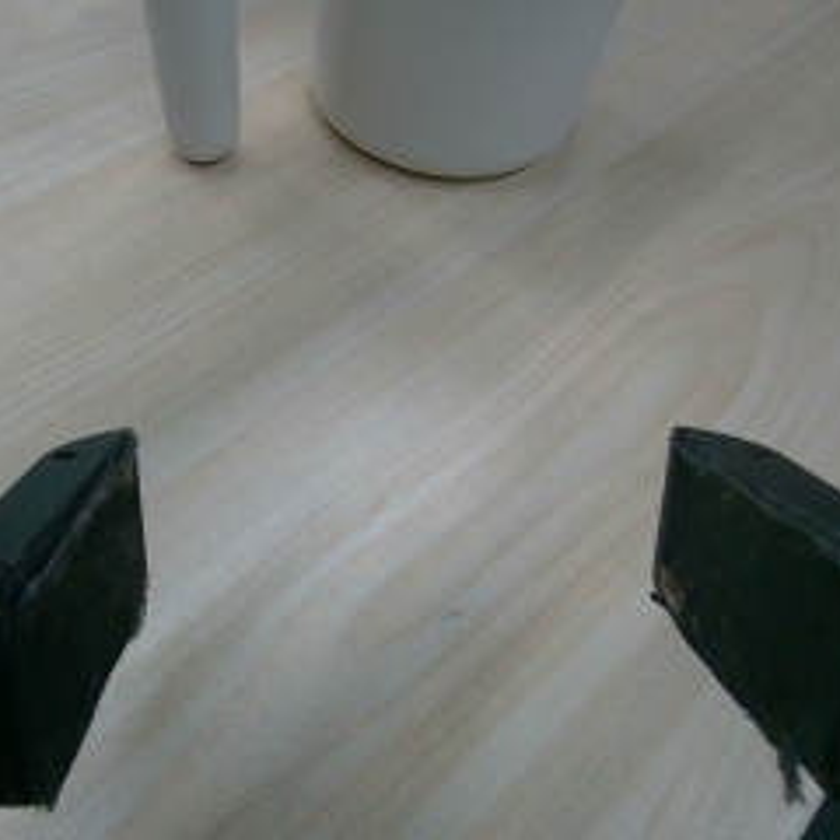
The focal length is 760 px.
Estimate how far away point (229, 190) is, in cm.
18.3
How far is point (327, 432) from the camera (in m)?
0.147
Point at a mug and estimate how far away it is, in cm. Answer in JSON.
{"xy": [449, 78], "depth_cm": 17.0}
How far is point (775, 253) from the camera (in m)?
0.187
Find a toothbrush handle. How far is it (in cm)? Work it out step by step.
Position in the image: (190, 43)
Edges: (159, 82), (236, 82)
Size in the image = 236 - 159 = 77 px
Real size: about 1.7 cm
Depth = focal length * real size / size in the image = 760 * 1.7 / 77 = 16.8 cm
